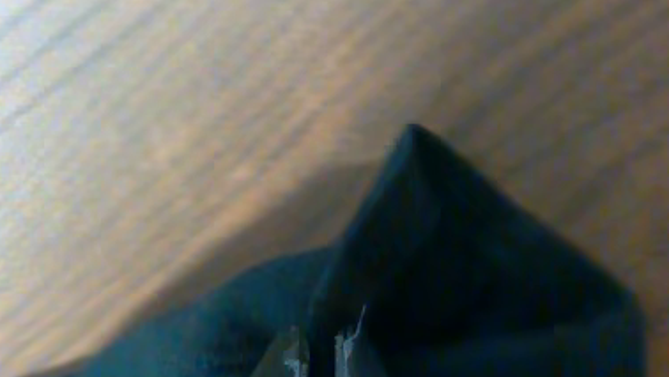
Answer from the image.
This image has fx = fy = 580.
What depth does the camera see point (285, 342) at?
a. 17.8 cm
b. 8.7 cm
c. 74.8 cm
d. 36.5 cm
b
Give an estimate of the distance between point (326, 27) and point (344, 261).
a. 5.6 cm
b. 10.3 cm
a
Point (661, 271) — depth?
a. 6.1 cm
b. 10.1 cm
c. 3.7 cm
b
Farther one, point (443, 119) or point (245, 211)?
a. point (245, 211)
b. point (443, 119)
a
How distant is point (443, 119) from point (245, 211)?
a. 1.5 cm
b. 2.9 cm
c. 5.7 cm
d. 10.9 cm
c
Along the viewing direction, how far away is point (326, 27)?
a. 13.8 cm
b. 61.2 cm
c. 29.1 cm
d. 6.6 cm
a
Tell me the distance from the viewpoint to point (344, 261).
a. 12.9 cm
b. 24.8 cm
a
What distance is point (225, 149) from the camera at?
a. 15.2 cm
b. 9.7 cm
a
